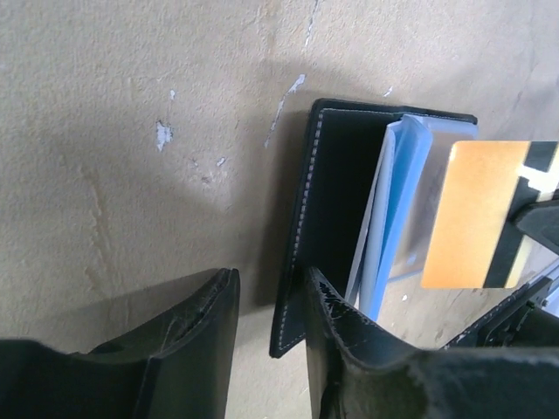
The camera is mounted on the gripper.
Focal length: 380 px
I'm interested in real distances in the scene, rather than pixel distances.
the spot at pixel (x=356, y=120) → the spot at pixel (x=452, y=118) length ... 3.7 in.
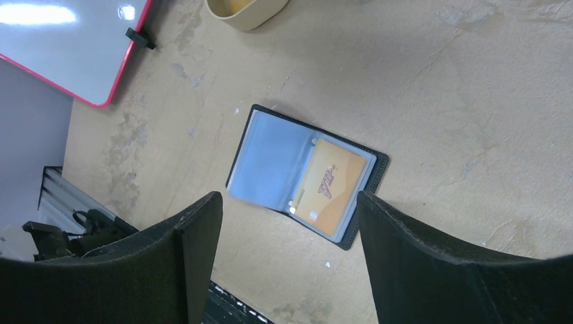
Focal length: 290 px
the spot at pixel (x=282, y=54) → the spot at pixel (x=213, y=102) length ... 4.5 in.
